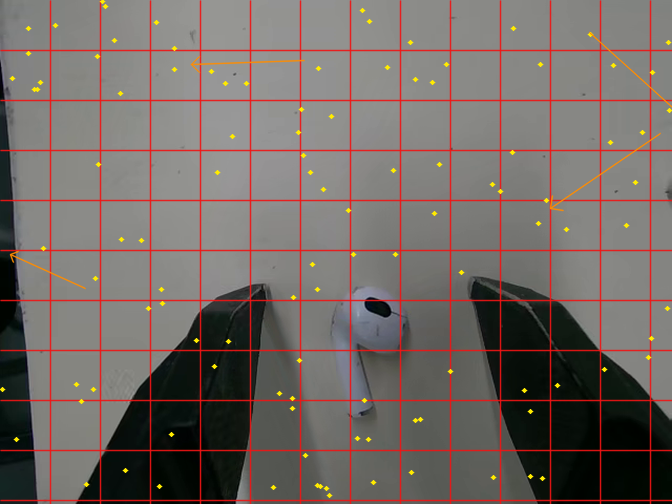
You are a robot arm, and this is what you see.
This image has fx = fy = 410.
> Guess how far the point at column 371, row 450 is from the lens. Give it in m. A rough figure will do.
roughly 0.10 metres
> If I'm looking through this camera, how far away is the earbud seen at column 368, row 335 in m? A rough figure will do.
roughly 0.10 metres
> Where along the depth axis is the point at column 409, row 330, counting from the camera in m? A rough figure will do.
roughly 0.10 metres
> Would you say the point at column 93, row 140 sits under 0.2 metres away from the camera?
yes
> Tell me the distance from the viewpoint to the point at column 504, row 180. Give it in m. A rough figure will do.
roughly 0.10 metres
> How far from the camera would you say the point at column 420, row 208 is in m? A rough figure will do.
roughly 0.10 metres
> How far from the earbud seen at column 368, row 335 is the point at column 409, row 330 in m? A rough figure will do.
roughly 0.01 metres
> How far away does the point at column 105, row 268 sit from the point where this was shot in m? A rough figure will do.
roughly 0.11 metres
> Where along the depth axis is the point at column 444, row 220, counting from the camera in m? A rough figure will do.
roughly 0.10 metres
